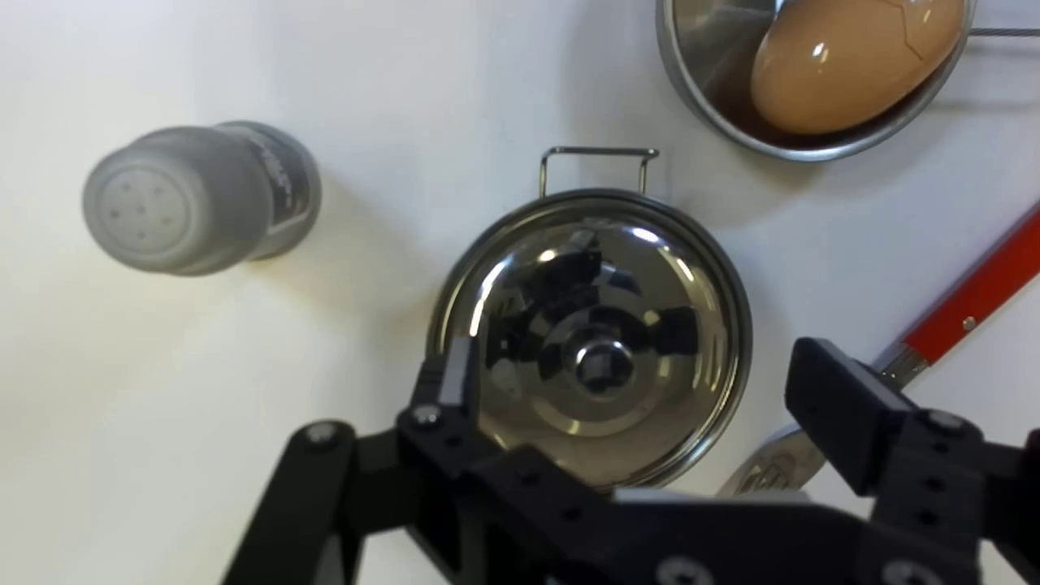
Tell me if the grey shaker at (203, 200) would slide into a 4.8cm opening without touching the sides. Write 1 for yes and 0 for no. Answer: 1
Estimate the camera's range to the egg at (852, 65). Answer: Around 16.5cm.
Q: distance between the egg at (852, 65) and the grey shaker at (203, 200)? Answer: My estimate is 17.2cm.
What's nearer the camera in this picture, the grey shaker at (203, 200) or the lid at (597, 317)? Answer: I'd say the grey shaker.
